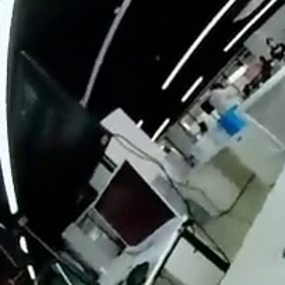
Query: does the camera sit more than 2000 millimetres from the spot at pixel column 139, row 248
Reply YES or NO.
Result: NO
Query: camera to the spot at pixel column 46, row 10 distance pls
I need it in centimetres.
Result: The z-distance from the camera to the spot at pixel column 46, row 10 is 246.8 centimetres.
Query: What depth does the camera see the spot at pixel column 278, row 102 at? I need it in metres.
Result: Along the camera's viewing axis, the spot at pixel column 278, row 102 is 1.212 metres out.
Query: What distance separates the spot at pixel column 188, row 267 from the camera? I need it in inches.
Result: The spot at pixel column 188, row 267 sits 81.4 inches from the camera.
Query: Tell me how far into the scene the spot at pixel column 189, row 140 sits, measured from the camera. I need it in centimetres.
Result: The estimated depth of the spot at pixel column 189, row 140 from the camera is 574.9 centimetres.
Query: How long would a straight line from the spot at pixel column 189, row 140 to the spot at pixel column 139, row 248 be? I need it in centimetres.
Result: distance from the spot at pixel column 189, row 140 to the spot at pixel column 139, row 248 is roughly 487.7 centimetres
